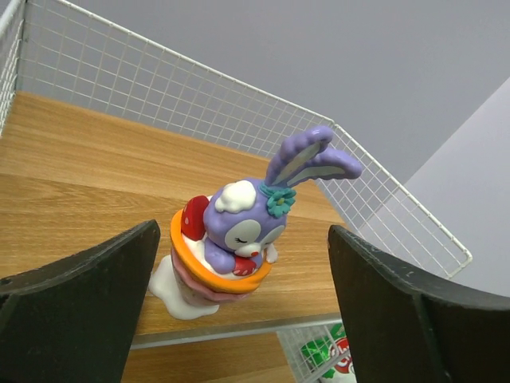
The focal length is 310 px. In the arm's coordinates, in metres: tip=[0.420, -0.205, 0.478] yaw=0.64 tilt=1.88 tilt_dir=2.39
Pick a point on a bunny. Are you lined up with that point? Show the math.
Bunny: pixel (235, 240)
Where the gripper would land if lowered vertically: (201, 289)
Gap right in the image ≈ -0.007 m (measured parallel to the ground, though from here the point appears right of the landing spot)
Gap up in the image ≈ -0.023 m (measured parallel to the ground, though from here the point appears above the landing spot)
Image right, in the arm's axes = (cos(yaw), sin(yaw)) = (cos(0.64), sin(0.64)) = (0.802, 0.597)
Image up, in the arm's axes = (-sin(yaw), cos(yaw)) = (-0.597, 0.802)
Move = gap right × image right + gap up × image up = -0.007 × (0.802, 0.597) + (-0.023) × (-0.597, 0.802) = (0.008, -0.023) m
Goal = tip + move = (0.420, -0.205) + (0.008, -0.023) = (0.428, -0.228) m
Distance to move = √(0.008² + (-0.023)²) = 0.024 m
Lined up (within 0.02 m)? 0.024 ≥ 0.02, so no
